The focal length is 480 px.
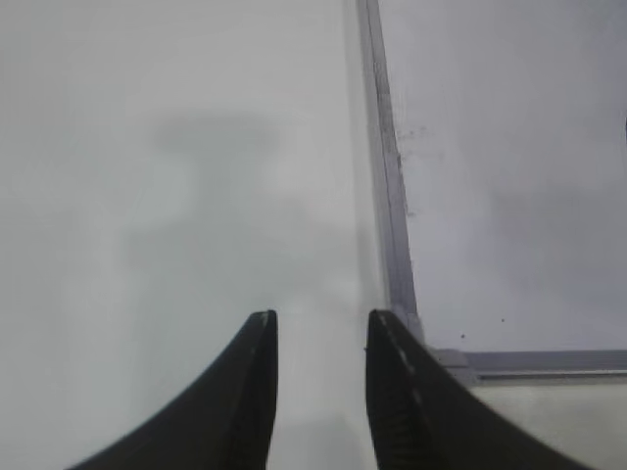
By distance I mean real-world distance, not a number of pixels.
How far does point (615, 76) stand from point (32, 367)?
0.485 metres

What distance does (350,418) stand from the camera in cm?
27.5

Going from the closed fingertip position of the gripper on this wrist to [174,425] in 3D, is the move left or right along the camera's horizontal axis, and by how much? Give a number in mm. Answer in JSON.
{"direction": "left", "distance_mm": 23}

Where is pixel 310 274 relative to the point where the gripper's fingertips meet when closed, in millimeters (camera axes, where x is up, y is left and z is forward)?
(-2, 5, 200)

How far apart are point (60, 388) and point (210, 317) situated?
0.092 m

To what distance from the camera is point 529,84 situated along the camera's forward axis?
0.406 metres

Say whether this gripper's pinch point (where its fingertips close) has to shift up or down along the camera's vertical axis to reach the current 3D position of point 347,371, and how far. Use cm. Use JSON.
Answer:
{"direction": "down", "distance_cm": 5.6}

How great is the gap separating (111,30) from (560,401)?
0.461 meters

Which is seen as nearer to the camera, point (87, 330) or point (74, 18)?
point (87, 330)

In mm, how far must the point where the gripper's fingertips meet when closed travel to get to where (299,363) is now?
178

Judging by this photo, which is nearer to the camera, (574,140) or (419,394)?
(419,394)

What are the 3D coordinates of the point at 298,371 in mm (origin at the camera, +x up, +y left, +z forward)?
(-91, 9, 287)

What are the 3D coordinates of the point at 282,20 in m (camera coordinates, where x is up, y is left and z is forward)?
(0.187, 0.029, 0.455)

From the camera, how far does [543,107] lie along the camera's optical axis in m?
0.393

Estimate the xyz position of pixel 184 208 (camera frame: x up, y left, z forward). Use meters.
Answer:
(0.008, 0.092, 0.346)

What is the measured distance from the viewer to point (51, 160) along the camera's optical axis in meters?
0.367

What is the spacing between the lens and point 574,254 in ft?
1.070

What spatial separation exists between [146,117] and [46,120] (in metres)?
0.078

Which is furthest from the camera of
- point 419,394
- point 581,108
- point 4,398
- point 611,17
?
point 611,17

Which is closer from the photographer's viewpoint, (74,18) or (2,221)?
(2,221)

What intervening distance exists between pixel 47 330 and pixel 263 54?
0.913ft

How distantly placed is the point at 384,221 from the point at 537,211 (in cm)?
10.8

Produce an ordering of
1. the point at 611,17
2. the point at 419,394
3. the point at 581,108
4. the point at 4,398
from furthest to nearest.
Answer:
the point at 611,17 → the point at 581,108 → the point at 4,398 → the point at 419,394

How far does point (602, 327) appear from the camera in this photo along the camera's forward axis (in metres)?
0.301

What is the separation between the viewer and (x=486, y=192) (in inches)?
13.82

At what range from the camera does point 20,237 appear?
333mm

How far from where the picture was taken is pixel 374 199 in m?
0.350
